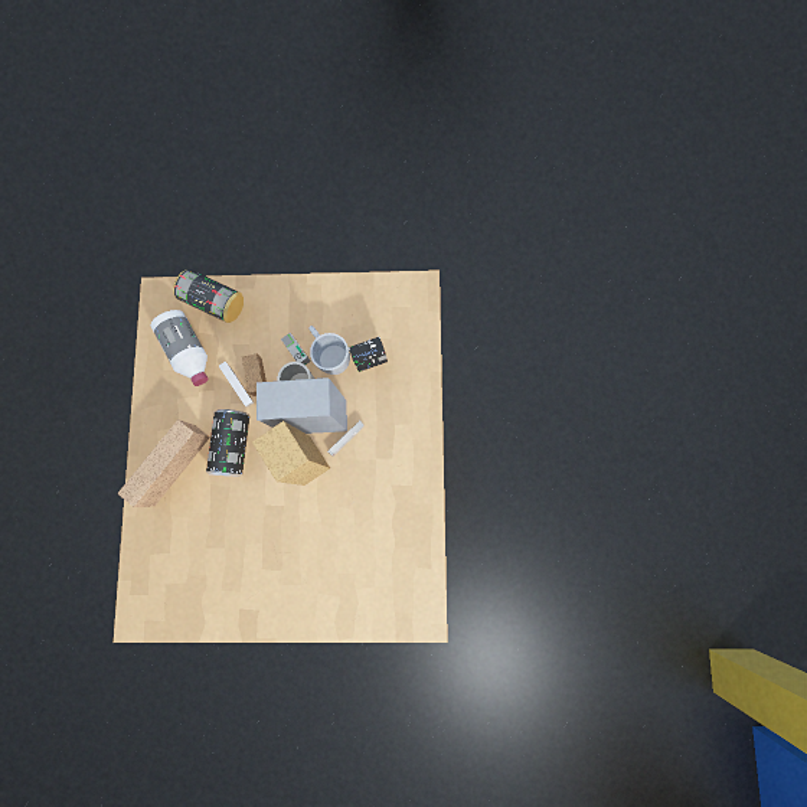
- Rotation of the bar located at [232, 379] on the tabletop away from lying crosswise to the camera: 55 degrees
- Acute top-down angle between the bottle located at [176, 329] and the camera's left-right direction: 59 degrees
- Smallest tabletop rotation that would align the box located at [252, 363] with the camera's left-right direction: 77 degrees
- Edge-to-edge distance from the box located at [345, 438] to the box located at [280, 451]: 1.4 centimeters
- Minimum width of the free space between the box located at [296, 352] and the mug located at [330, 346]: 1.2 centimeters
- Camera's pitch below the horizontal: 80 degrees
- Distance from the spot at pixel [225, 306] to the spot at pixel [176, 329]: 10.3 centimeters
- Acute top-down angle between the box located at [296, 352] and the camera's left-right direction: 54 degrees
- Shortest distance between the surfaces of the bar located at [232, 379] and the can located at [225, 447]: 1.5 centimeters
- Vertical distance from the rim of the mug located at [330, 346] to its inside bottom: 5.8 centimeters
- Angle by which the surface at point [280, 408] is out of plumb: 90 degrees
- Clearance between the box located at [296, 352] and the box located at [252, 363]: 5.3 centimeters
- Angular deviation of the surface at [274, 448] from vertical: 90 degrees
